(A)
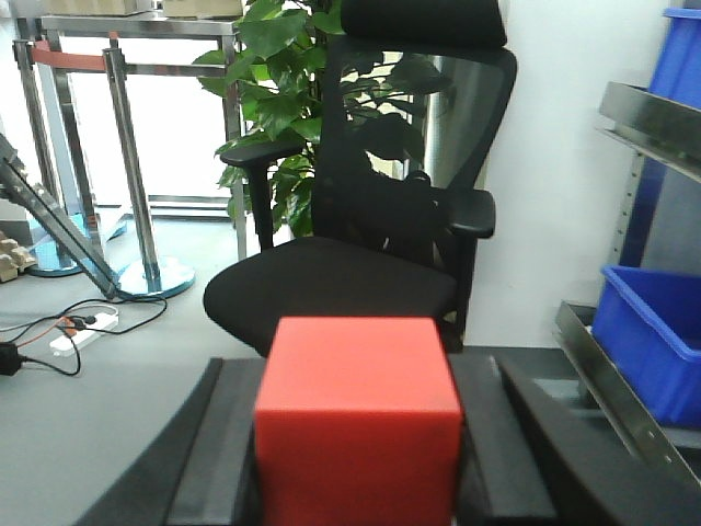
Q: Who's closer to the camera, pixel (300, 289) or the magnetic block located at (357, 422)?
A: the magnetic block located at (357, 422)
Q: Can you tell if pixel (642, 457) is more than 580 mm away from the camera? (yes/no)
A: yes
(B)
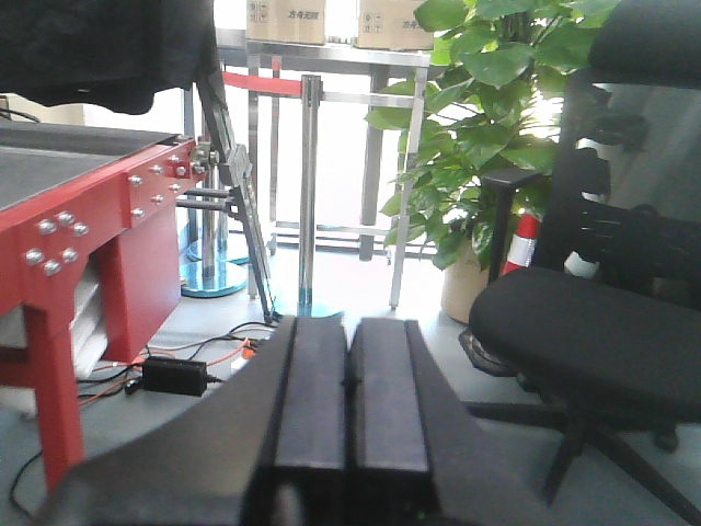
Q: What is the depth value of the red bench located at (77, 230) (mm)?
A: 694 mm
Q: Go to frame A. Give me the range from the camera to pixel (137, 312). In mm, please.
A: 1907 mm
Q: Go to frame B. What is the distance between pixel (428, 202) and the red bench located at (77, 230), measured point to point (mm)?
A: 1191 mm
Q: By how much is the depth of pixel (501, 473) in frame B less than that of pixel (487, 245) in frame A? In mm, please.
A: 1359 mm
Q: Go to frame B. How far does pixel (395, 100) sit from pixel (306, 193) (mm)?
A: 432 mm
